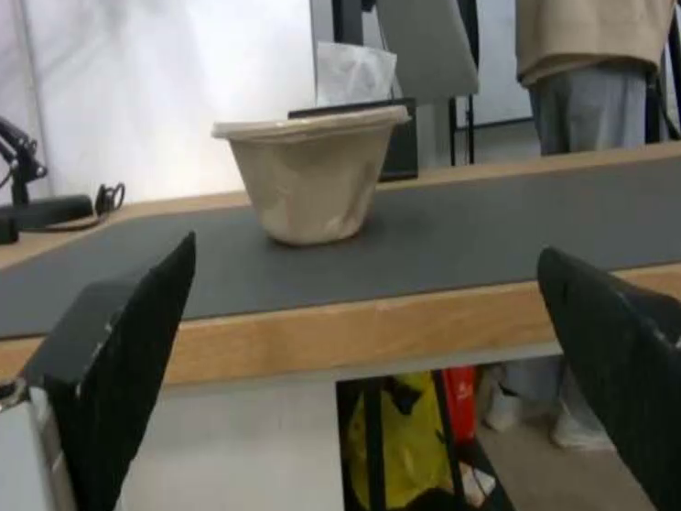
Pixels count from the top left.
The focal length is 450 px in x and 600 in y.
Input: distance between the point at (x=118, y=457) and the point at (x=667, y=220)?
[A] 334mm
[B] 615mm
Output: [A]
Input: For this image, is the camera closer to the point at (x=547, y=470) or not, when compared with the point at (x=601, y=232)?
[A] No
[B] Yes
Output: [A]
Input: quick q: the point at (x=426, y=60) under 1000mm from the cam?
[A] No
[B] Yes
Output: [A]
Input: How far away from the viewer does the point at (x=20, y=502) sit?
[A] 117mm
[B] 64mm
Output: [B]
